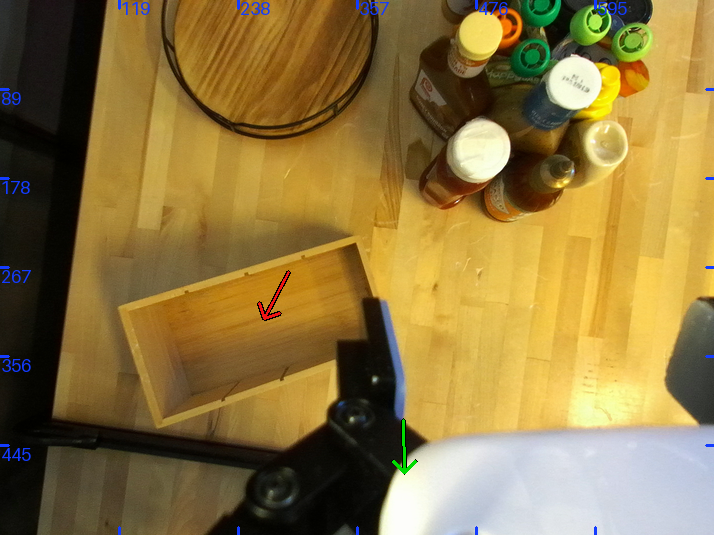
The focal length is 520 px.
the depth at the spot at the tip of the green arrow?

It's about 78 millimetres away.

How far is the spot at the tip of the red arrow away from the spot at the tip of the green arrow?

I'd say 540 millimetres.

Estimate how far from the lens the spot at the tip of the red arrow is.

The depth is 605 millimetres.

